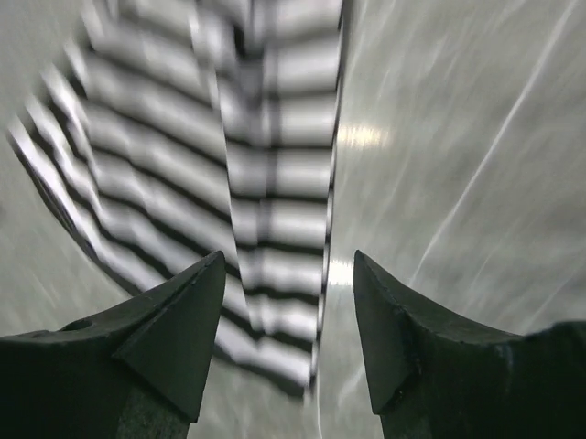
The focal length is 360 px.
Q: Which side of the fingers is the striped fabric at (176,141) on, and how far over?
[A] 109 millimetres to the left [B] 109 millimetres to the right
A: A
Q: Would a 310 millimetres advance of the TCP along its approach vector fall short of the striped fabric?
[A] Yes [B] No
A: B
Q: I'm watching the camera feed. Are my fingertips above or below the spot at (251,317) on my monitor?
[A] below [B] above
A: B
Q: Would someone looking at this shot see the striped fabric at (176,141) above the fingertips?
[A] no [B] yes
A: B
